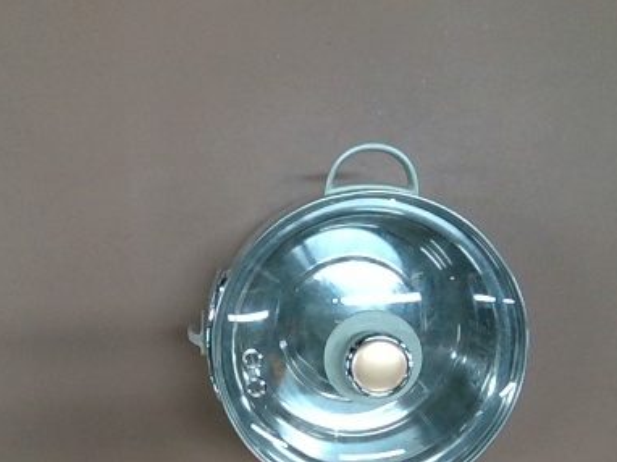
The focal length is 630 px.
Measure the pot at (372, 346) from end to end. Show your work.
Actual size ≈ 24.0 cm
Endpoints: (252, 453), (481, 236)
Size in the image = √((481 − 252)² + (453 − 236)²) = 315 px
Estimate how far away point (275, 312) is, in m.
0.554
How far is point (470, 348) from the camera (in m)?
0.515
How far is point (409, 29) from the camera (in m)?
0.570
